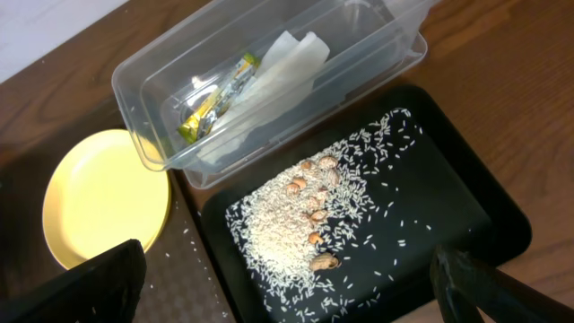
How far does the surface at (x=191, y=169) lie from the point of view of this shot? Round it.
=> Approximately 0.34 meters.
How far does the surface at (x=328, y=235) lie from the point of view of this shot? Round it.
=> Approximately 0.32 meters.
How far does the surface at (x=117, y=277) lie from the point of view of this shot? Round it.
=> Approximately 0.08 meters.
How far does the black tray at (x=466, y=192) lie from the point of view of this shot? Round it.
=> Approximately 0.30 meters.
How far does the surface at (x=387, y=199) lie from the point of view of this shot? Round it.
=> Approximately 0.31 meters.
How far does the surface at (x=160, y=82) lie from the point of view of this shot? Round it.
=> Approximately 0.34 meters.
